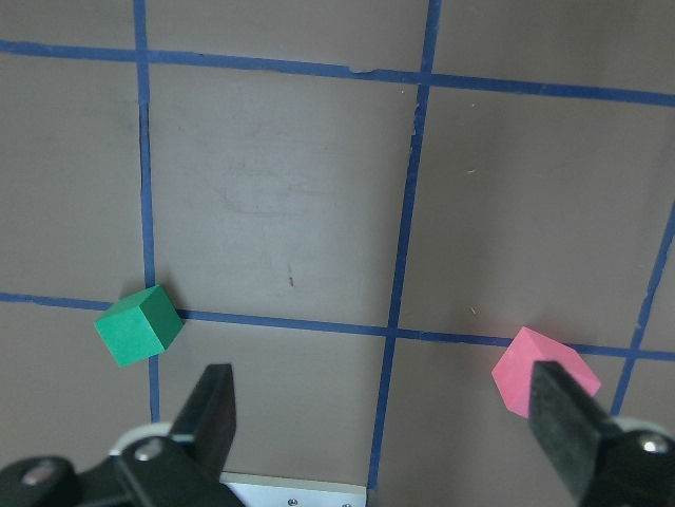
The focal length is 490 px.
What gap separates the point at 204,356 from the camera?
1.652ft

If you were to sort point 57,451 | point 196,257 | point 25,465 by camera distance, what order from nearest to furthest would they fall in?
point 25,465 < point 196,257 < point 57,451

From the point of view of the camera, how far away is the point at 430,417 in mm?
517

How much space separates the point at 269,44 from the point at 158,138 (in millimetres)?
127

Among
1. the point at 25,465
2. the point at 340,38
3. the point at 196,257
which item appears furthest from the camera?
the point at 196,257

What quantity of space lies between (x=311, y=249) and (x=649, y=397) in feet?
1.226

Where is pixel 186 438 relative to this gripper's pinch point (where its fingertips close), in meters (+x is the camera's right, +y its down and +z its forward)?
(-0.047, 0.003, -0.050)

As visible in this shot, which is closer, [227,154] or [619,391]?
[227,154]

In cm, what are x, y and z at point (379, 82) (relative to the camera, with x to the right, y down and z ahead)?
(2.8, -14.2, 41.5)

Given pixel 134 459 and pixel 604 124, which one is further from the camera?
pixel 604 124

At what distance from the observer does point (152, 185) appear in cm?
44.9

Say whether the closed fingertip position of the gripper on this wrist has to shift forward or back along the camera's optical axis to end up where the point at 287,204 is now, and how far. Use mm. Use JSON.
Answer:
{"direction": "forward", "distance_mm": 291}

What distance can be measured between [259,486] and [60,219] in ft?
1.135

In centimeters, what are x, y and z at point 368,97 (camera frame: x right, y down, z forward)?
(1.9, -13.1, 41.9)

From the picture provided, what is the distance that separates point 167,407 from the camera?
20.66 inches

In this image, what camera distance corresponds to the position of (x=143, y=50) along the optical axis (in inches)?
16.25

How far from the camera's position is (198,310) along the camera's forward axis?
1.598 ft

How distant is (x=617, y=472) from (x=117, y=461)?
9.4 centimetres

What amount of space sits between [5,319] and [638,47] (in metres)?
0.636

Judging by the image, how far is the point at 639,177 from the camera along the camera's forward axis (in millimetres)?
432

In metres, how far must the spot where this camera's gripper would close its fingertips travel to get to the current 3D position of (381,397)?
0.371

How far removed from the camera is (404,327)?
48.6cm

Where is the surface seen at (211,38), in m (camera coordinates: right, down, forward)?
(-0.111, -0.177, 0.408)

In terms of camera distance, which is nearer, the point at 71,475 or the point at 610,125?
the point at 71,475

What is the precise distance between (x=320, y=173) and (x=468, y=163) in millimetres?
131

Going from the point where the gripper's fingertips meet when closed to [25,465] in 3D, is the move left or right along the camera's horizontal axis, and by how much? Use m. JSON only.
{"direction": "left", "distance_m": 0.072}

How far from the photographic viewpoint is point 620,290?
0.465 metres
